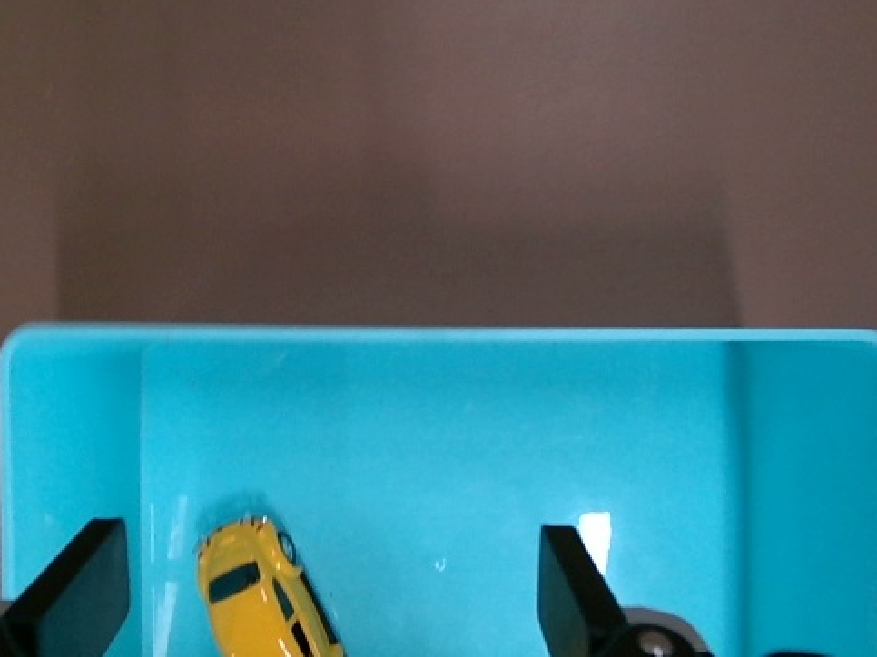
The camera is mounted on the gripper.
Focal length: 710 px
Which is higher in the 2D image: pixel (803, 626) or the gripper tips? The gripper tips are higher in the 2D image.
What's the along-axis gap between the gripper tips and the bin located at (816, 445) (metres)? Close to 0.111 m.
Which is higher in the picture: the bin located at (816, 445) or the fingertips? The bin located at (816, 445) is higher in the picture.
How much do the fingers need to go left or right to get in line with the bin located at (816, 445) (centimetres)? Roughly 18.4 cm to the right.
